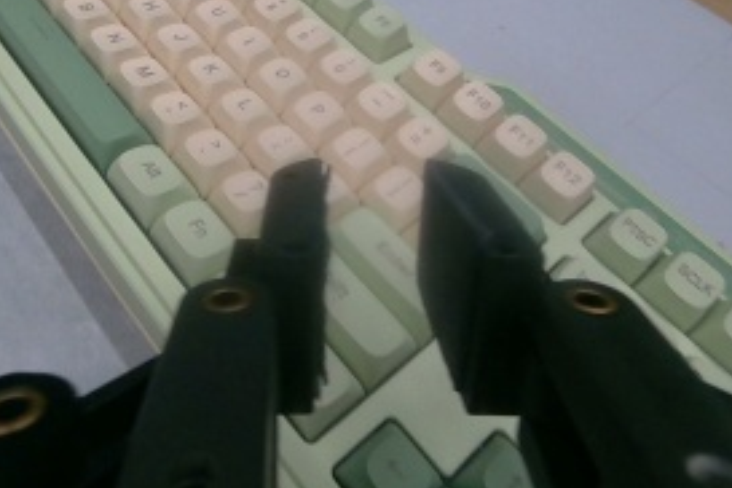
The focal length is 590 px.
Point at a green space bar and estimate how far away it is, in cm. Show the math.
Position in the image: (100, 122)
Endpoints: (21, 67), (63, 33)
Apparent span = √((63 − 21)² + (67 − 33)²) = 54 px
Actual span ≈ 1.7 cm
Distance = focal length × actual span ÷ apparent span = 590 × 1.7 ÷ 54 = 18.6 cm
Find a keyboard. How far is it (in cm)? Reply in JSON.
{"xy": [183, 57], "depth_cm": 19.4}
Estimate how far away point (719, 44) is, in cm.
33.4
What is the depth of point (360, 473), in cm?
12.9
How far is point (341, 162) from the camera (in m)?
0.178
